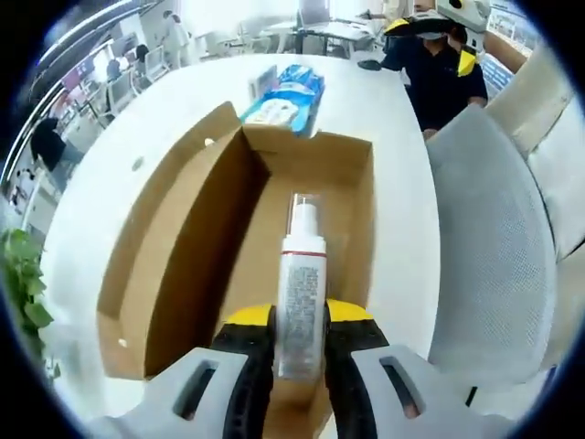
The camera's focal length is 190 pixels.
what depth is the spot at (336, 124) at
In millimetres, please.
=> approximately 337 millimetres
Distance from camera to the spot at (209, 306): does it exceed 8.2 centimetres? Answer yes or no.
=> yes
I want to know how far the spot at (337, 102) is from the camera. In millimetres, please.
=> approximately 379 millimetres
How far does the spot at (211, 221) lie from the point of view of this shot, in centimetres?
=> approximately 18.6 centimetres
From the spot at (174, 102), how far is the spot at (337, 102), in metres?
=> approximately 0.499 metres
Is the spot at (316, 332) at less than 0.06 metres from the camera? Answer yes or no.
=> no
